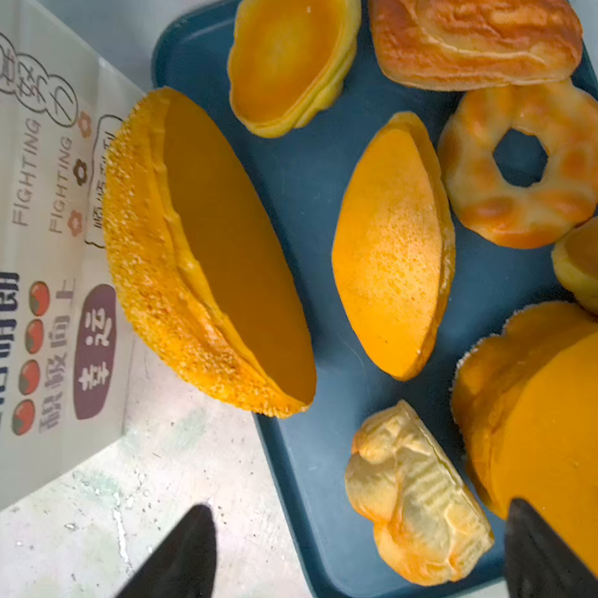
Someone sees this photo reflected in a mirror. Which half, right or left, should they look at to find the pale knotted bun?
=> left
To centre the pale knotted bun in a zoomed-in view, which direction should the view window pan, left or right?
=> right
